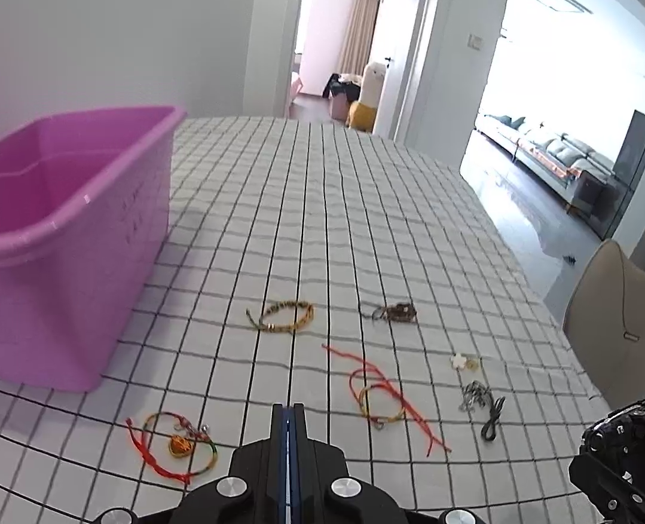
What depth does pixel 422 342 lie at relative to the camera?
41.9 cm

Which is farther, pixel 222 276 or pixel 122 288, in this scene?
pixel 222 276

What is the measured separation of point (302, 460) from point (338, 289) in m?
0.382

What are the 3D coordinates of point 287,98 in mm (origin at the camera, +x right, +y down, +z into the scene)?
(-202, -1059, 2196)

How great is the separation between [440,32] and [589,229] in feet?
11.277

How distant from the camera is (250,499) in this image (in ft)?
0.219

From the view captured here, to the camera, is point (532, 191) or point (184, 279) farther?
point (532, 191)

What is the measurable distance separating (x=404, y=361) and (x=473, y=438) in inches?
4.55

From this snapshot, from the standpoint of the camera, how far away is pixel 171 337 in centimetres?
35.0

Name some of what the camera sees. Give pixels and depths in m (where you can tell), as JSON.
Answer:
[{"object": "pink bin", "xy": [30, 246], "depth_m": 0.156}, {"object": "dark bracelet", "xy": [398, 313]}, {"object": "yellow braided bracelet", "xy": [281, 318]}, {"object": "black-and-silver chain", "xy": [482, 401]}, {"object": "red-and-green bracelet", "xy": [177, 449]}, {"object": "table", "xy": [347, 210], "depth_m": 0.659}]

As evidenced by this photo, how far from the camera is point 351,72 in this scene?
530.6 cm

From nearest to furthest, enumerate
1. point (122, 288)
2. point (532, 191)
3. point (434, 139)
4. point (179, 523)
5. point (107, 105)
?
point (179, 523) < point (122, 288) < point (107, 105) < point (434, 139) < point (532, 191)

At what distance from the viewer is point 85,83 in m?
0.525

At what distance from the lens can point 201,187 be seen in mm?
643

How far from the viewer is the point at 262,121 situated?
1.093 metres

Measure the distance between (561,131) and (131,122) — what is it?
6023 mm

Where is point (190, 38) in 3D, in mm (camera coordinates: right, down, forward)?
(-401, -760, 995)

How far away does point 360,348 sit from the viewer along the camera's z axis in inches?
15.39
